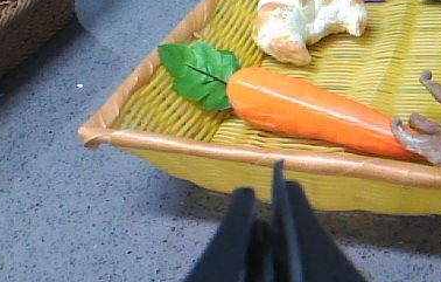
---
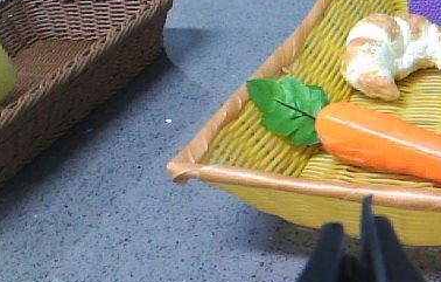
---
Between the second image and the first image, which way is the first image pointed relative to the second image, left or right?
Right.
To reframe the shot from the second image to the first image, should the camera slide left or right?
Right.
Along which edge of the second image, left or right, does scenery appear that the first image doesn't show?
Left.
